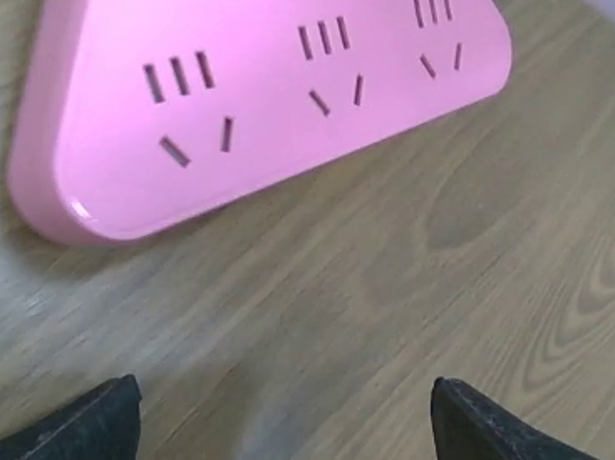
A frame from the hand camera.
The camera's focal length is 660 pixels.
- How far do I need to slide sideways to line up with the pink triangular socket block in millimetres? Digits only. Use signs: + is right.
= -13
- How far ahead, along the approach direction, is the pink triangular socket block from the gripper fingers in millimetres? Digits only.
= 56
